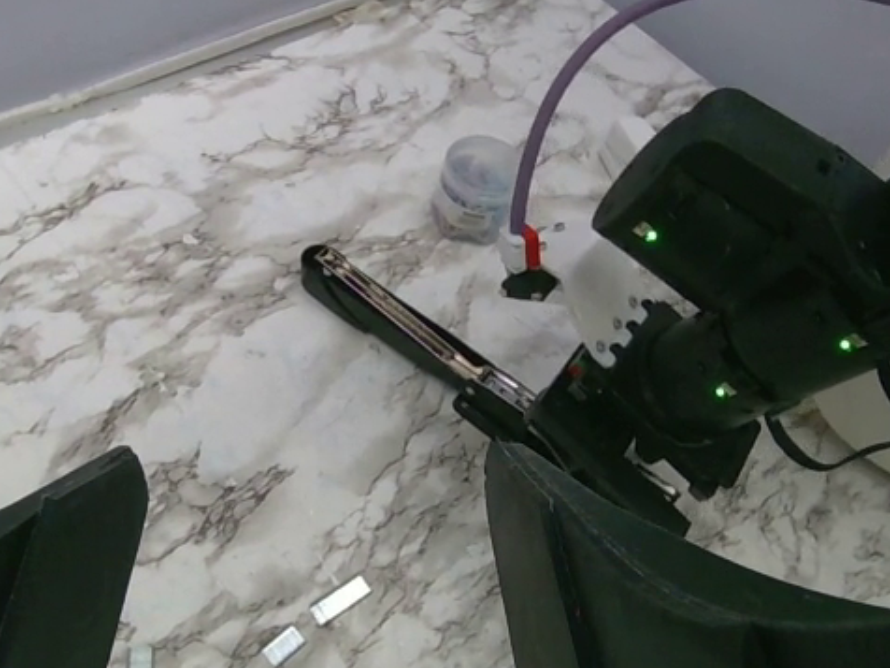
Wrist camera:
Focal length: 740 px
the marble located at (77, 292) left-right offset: 17 cm left
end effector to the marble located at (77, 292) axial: 27 cm
